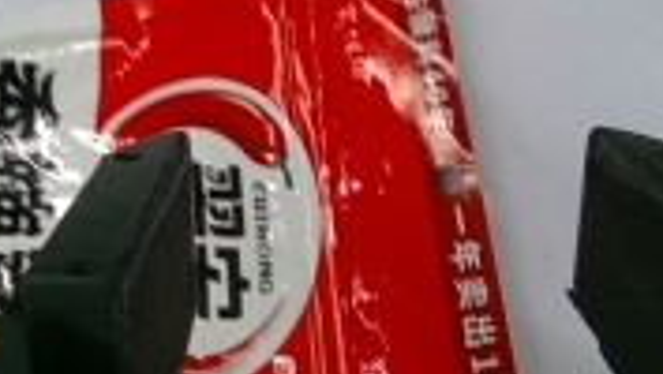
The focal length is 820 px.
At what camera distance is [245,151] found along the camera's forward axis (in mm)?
220

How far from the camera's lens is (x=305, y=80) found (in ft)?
0.738

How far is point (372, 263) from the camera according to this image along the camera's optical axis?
203 mm

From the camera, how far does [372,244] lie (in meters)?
0.205

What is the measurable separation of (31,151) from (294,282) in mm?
83

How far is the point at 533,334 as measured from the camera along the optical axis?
0.203m

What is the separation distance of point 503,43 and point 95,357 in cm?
18.9

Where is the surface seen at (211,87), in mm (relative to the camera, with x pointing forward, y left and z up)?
(228, 34, 28)

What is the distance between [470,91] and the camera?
0.231 meters

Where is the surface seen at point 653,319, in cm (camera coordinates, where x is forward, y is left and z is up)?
(8.4, -3.2, -1.3)

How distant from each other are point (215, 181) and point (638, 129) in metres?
0.116

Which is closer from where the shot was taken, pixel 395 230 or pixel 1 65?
pixel 395 230

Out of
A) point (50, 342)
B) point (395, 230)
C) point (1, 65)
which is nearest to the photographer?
point (50, 342)

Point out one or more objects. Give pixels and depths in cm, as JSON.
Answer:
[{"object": "red packet", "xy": [350, 230], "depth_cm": 20.8}]

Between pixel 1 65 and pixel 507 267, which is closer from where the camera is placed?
pixel 507 267

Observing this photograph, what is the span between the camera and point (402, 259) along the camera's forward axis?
20.2 centimetres

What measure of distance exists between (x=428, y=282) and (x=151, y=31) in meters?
0.110

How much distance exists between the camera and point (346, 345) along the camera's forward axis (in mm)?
197
